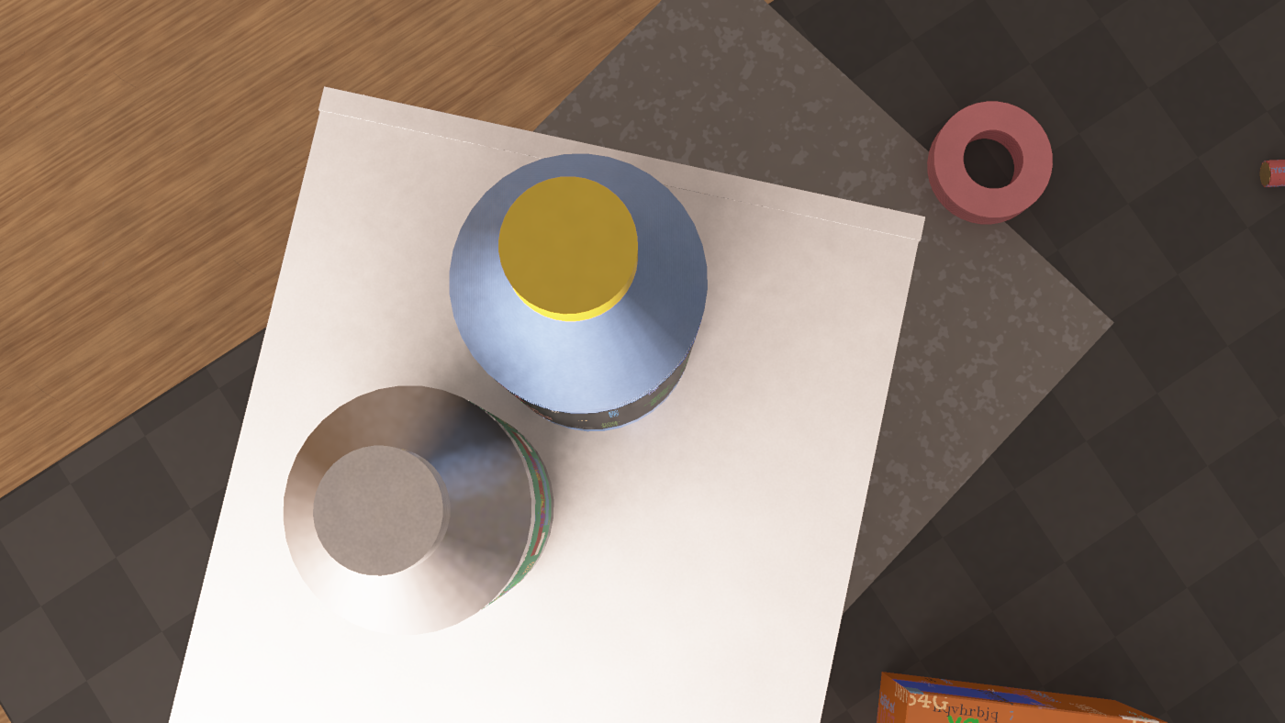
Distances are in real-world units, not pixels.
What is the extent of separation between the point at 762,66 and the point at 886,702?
0.34m

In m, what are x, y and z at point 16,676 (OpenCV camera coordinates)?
(-0.329, 0.166, 0.763)

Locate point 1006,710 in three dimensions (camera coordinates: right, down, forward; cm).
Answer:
(17.2, 16.5, 68.4)

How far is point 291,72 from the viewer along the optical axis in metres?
1.58

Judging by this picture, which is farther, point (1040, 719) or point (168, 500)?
point (168, 500)

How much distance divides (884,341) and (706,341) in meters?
0.06

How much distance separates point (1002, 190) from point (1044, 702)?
264 mm

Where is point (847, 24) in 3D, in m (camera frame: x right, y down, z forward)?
(0.113, -0.186, 0.797)

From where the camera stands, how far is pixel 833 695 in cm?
76.2

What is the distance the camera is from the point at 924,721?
68.4 cm

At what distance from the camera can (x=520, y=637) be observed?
0.47 metres

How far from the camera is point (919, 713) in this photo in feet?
2.25

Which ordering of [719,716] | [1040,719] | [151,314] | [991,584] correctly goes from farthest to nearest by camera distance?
[151,314] → [991,584] → [1040,719] → [719,716]

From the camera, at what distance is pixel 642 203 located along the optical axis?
1.136 feet

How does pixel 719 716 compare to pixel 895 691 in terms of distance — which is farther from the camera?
pixel 895 691

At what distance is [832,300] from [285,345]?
180 millimetres

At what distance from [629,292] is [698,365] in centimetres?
14.7

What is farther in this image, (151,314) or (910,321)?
(151,314)

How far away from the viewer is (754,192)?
0.48 metres

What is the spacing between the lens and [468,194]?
481mm

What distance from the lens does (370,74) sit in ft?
5.19

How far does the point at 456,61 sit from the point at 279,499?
3.863 feet

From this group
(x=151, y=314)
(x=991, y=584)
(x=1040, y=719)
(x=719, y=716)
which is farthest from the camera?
(x=151, y=314)
